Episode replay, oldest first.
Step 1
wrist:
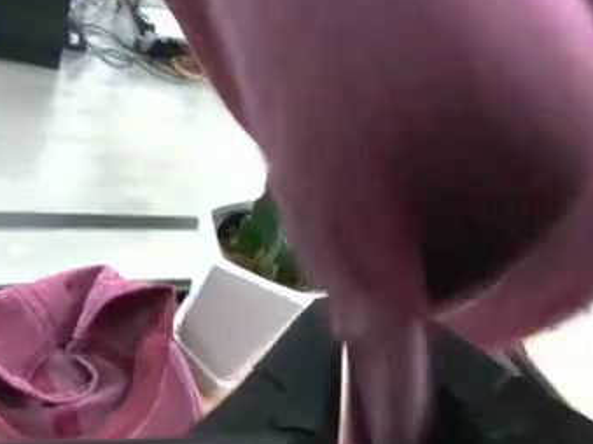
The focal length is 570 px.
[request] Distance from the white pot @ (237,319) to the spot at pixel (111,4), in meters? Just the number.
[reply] 3.362
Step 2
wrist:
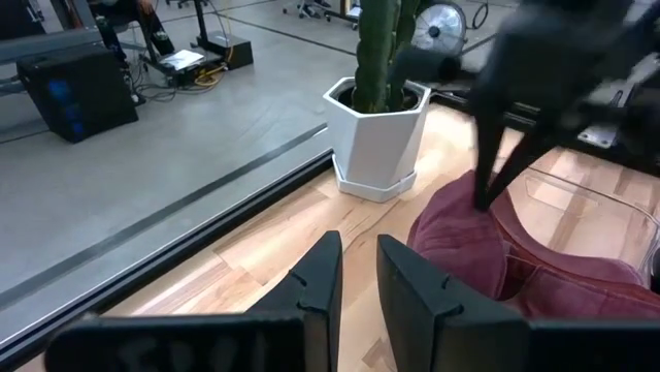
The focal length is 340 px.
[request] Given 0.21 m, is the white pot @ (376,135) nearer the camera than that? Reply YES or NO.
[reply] NO.
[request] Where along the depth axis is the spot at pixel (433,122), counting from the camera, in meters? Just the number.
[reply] 0.699
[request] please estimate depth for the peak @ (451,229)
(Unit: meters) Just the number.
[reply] 0.282
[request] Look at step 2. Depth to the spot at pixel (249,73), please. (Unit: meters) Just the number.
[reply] 3.296
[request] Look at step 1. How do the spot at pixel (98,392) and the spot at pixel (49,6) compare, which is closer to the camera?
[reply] spot at pixel (98,392)
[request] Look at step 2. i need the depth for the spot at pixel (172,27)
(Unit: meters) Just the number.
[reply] 3.639
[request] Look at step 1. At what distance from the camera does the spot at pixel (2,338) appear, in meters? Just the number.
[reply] 0.450
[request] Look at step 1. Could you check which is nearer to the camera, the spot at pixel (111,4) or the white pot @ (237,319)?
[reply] white pot @ (237,319)
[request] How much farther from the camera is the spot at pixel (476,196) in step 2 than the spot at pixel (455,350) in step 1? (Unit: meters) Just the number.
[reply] 0.184
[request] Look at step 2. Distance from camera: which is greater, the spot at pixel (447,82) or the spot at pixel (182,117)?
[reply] spot at pixel (182,117)
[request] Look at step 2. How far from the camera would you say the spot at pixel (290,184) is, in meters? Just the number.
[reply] 0.518
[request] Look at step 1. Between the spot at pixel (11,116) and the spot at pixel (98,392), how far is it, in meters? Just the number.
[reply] 2.215
